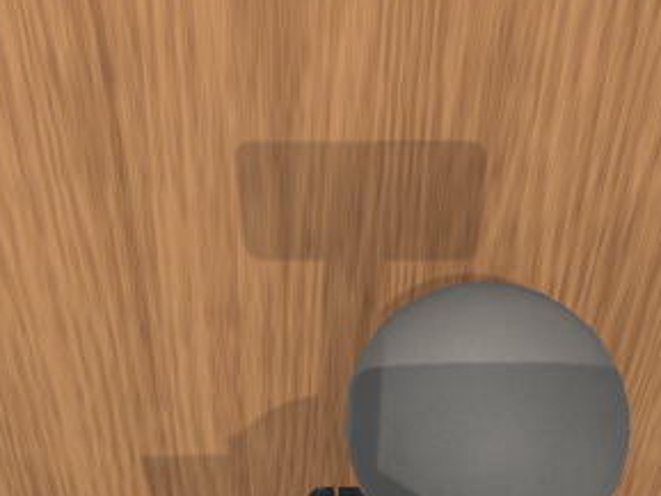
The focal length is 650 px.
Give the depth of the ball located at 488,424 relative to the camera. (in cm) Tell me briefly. In camera coordinates, the ball located at 488,424 has a depth of 12 centimetres.
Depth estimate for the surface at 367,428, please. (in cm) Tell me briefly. The distance between the lens and the surface at 367,428 is 13 centimetres.
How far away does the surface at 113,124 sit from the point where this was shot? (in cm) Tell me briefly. The z-distance from the camera to the surface at 113,124 is 17 centimetres.
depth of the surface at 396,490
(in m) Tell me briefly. In this image, the depth of the surface at 396,490 is roughly 0.13 metres.
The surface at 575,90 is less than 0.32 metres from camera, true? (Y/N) Y.
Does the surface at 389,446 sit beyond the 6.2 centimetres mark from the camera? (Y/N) Y.
